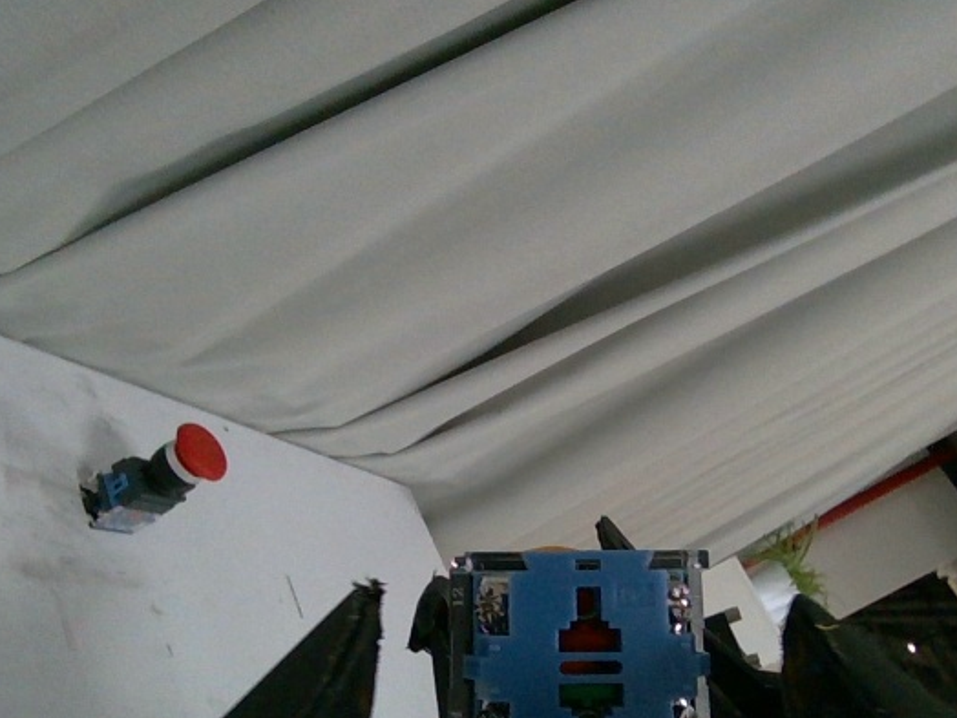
<question>how much to nudge the hand left or right for the red button
Report lengths in inches. Positive means right.</question>
<answer>-7.3</answer>
<question>how far do the fingers have to go forward to get to the red button
Report lengths in inches.</question>
<answer>11.0</answer>
